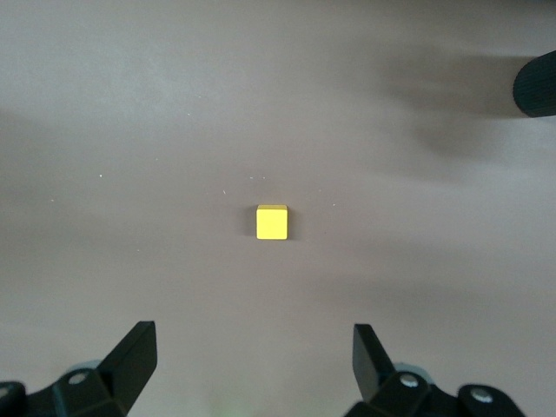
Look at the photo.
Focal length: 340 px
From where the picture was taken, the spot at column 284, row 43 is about 54.6cm away.
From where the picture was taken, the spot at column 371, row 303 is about 62.4cm away.
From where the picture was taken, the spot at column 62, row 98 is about 56.9cm away.
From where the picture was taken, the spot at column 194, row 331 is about 64.2cm away.
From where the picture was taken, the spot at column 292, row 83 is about 55.7cm away.
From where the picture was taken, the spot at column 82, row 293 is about 63.3cm away.
